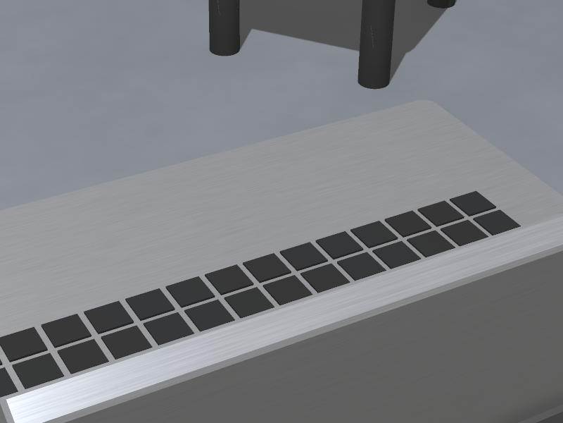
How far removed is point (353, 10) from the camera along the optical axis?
816 mm

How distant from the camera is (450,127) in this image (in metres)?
0.661

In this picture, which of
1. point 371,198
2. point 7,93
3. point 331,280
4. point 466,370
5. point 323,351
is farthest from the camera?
point 7,93

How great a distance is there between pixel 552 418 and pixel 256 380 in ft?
0.896

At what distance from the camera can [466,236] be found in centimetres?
57.2

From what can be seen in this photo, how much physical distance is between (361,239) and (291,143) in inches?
3.73

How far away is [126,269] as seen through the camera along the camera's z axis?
21.56 inches

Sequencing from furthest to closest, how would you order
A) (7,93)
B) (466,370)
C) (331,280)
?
1. (7,93)
2. (331,280)
3. (466,370)

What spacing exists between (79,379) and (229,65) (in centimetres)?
54.1

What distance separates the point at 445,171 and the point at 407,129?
4.6cm

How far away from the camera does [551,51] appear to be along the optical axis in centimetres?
76.9

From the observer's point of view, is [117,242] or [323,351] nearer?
[323,351]

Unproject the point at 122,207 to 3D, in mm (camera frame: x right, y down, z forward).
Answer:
(-77, -2, 590)

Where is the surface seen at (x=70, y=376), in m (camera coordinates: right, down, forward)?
(-0.037, 0.029, 0.217)

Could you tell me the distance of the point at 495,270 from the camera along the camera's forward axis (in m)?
0.252

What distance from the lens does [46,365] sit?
1.610 ft

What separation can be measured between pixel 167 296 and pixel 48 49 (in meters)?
0.281

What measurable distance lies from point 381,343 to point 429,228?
319 millimetres

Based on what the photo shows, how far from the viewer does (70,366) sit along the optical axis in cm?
49.0

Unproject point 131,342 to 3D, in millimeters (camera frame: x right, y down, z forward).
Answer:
(-61, 54, 503)

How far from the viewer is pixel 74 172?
0.639 metres

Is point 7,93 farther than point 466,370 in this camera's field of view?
Yes
